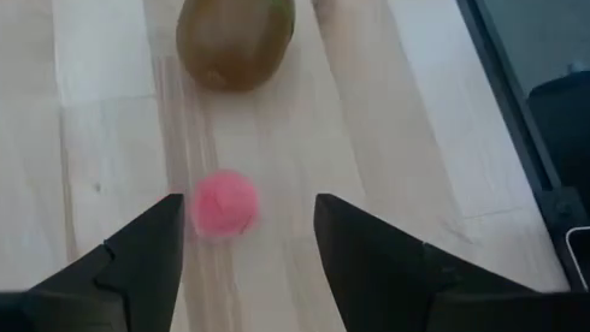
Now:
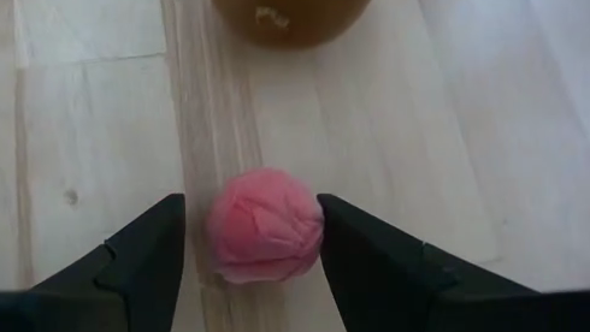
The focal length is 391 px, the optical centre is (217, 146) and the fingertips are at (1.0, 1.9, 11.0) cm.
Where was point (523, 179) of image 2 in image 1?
[390, 175]
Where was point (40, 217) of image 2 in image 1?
[77, 202]
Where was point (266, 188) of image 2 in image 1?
[227, 184]
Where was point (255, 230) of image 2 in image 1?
[220, 211]
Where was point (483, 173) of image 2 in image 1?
[364, 171]
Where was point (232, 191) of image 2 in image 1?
[203, 186]
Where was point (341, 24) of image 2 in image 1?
[260, 79]
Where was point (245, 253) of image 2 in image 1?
[212, 223]
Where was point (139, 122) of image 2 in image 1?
[138, 139]
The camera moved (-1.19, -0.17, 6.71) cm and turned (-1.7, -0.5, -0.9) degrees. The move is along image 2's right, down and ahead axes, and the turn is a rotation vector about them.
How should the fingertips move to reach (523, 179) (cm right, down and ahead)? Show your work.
Match in image 1: (390, 175)
Lens distortion: small
With the camera's turn undone = (390, 175) rotated by (1.7, 0.5, 0.9) degrees = (393, 166)
Parallax in x = 393 − 523 = -130 px
Pixels from centre = 393 − 217 = 176 px
Depth = (focal length × move right − pixels from centre × move ahead) ÷ parallax = (391 × (-1.19) − 176 × 6.71) ÷ (-130) = (-465.29 − 1180.96) ÷ (-130) = -1646.25 ÷ (-130) = 12.7 cm
Right of the camera = (x − centre x) × depth ÷ focal length = (523 − 217) × 12.7 ÷ 391 = 9.9 cm
Down from the camera = (y − centre y) × depth ÷ focal length = (179 − 146) × 12.7 ÷ 391 = 1.1 cm
From the fingertips = (right, down, depth) − fingertips = (9.9, 1.1, 12.7) − (1.0, 1.9, 11.0) = (8.9, -0.8, 1.7) cm
If I closed now, would that point be between the fingertips? no
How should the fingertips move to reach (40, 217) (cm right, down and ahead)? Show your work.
Match in image 1: (77, 202)
Lens distortion: small
With the camera's turn undone = (77, 202) rotated by (1.7, 0.5, 0.9) degrees = (81, 188)
Parallax in x = 81 − 40 = 41 px
Pixels from centre = 81 − 217 = -136 px
Depth = (focal length × move right − pixels from centre × move ahead) ÷ parallax = (391 × (-1.19) − (-136) × 6.71) ÷ 41 = (-465.29 − (-912.56)) ÷ 41 = 447.27 ÷ 41 = 10.9 cm
Right of the camera = (x − centre x) × depth ÷ focal length = (40 − 217) × 10.9 ÷ 391 = -4.9 cm
Down from the camera = (y − centre y) × depth ÷ focal length = (217 − 146) × 10.9 ÷ 391 = 2.0 cm
From the fingertips = (right, down, depth) − fingertips = (-4.9, 2.0, 10.9) − (1.0, 1.9, 11.0) = (-5.9, 0.1, -0.1) cm
If I closed now, would that point be between the fingertips? no
